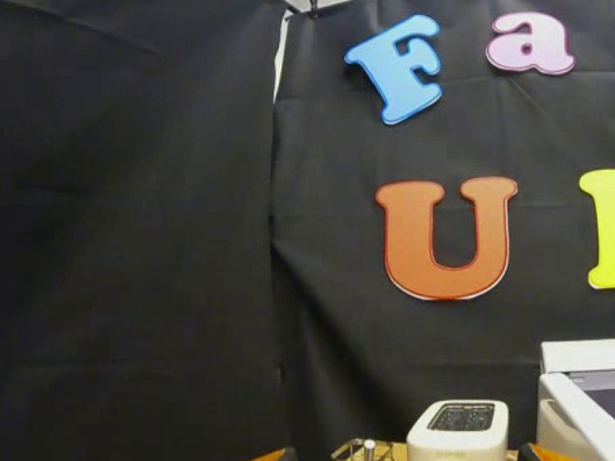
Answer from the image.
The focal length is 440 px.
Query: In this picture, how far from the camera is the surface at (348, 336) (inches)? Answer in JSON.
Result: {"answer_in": 36}
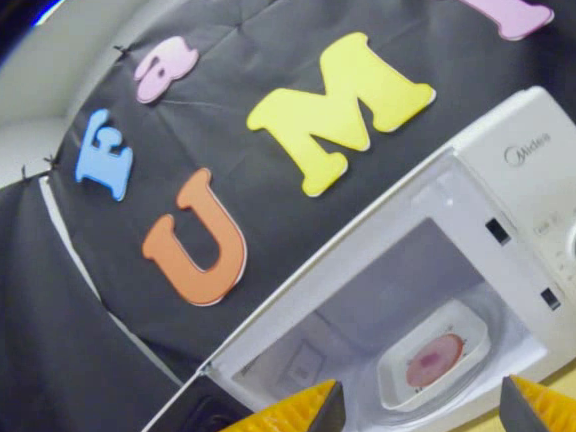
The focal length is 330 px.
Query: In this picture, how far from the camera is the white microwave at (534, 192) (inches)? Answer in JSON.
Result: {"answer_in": 6}
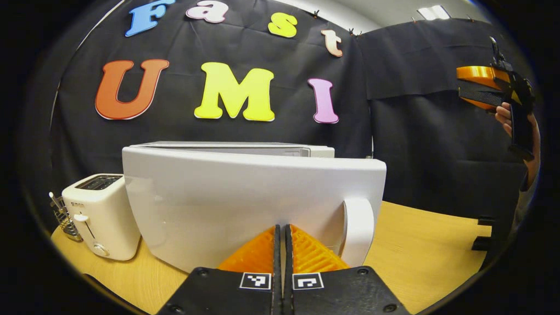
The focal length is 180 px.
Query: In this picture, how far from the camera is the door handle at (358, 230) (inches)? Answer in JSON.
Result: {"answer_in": 4}
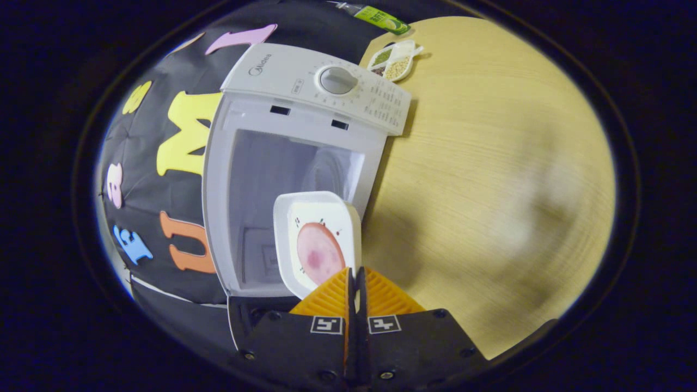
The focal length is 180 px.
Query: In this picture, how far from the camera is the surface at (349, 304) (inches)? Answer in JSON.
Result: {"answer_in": 3}
